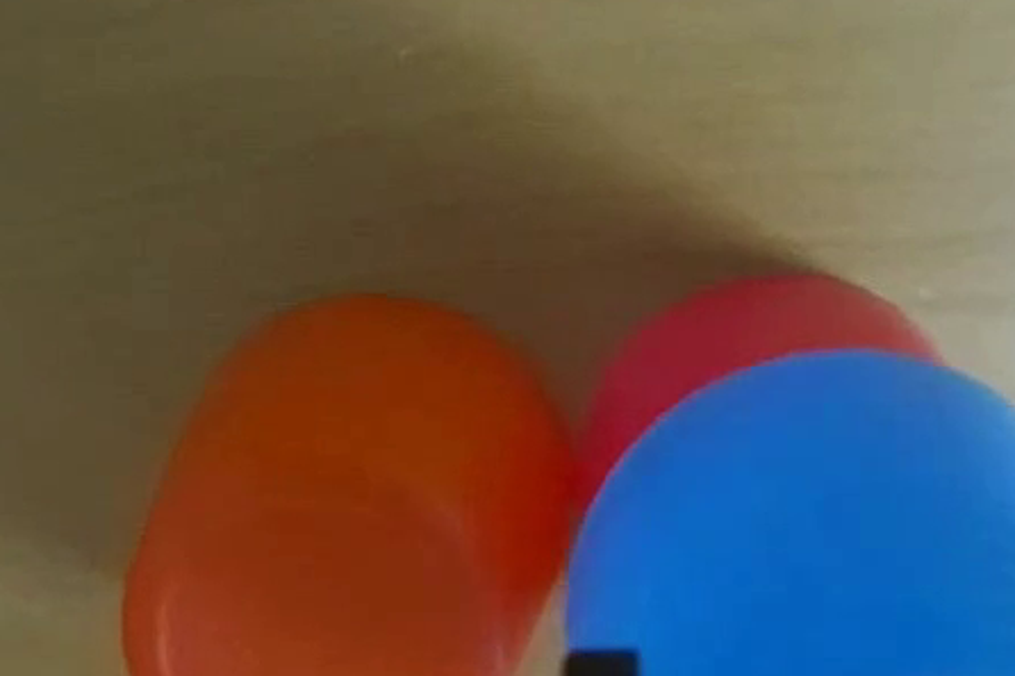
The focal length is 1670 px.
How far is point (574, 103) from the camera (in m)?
0.297
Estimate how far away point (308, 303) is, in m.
0.306
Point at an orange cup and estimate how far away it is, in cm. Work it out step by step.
Position in the image: (358, 529)
Edges: (167, 469), (528, 637)
Span in pixels = √((528 − 167)² + (637 − 469)²) = 398 px
Physical span ≈ 5.9 cm
Distance = focal length × physical span ÷ span in pixels = 1670 × 5.9 ÷ 398 = 24.8 cm
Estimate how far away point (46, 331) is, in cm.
30.8
